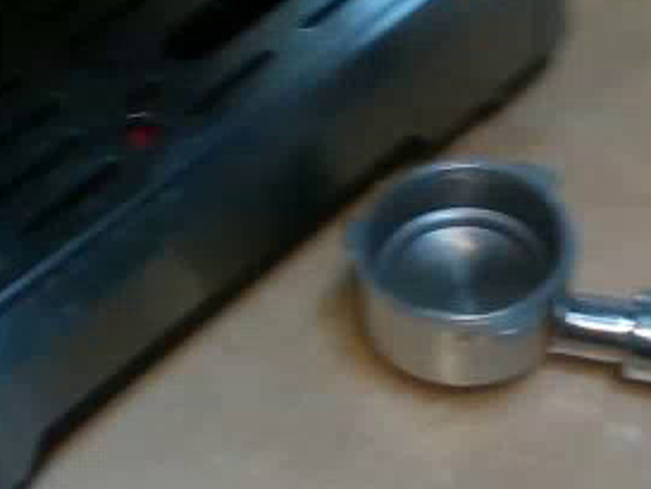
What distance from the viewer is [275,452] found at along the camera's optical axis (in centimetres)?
40.2

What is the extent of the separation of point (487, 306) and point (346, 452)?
0.190 feet

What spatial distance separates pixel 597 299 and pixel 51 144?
0.525ft

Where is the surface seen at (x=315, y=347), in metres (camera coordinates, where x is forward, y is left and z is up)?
(0.427, 0.003, -0.030)

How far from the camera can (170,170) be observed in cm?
39.7

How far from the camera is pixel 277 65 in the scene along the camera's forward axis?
0.425 m

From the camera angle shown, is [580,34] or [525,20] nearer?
[525,20]

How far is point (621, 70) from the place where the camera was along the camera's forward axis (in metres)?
0.512

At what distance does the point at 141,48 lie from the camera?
42.9 cm

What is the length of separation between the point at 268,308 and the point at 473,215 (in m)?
0.067

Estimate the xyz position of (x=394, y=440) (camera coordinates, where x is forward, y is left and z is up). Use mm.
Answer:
(405, -20, -55)

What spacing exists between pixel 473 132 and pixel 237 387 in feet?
0.428

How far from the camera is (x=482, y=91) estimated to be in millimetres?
477

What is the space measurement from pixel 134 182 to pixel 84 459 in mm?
79

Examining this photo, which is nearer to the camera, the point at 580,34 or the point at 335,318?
the point at 335,318

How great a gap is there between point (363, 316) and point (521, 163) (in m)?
0.096

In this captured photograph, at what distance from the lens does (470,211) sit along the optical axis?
42.6 centimetres

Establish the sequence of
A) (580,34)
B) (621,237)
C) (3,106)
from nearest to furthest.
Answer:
(3,106)
(621,237)
(580,34)

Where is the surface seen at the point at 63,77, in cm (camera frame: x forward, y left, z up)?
(42.1, 7.6, 4.9)

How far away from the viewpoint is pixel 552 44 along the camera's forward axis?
493mm

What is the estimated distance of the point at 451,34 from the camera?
44.8cm

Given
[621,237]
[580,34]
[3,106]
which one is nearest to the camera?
[3,106]

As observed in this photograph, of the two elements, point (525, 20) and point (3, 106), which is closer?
point (3, 106)
